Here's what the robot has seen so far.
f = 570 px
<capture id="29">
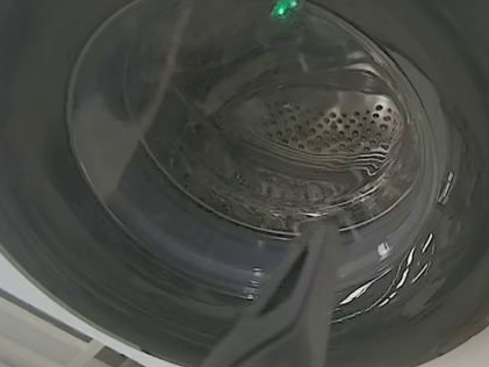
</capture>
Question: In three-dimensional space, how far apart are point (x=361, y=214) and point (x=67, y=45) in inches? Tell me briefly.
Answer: Straight-line distance, point (x=361, y=214) to point (x=67, y=45): 10.6 inches.

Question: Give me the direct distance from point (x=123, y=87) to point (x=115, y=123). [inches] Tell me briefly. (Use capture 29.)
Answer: The straight-line distance between point (x=123, y=87) and point (x=115, y=123) is 1.4 inches.

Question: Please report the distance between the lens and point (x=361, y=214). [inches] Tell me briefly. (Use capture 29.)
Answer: Seen from the camera, point (x=361, y=214) lies at a depth of 21.3 inches.

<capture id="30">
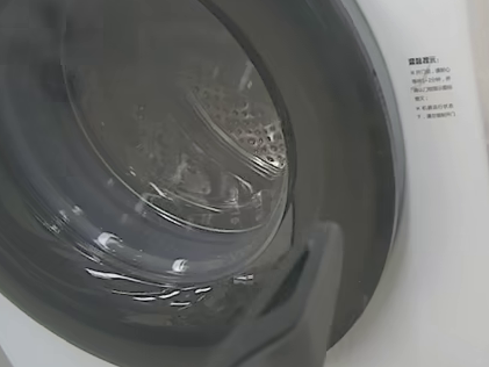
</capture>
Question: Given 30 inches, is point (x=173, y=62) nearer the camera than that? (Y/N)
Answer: Y

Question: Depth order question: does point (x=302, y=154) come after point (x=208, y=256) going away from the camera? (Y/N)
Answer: N

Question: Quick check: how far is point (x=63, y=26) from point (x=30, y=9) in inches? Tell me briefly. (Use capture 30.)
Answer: The segment joining point (x=63, y=26) and point (x=30, y=9) has a length of 1.1 inches.

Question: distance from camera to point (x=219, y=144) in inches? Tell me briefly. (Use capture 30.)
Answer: The estimated depth of point (x=219, y=144) from the camera is 21.8 inches.

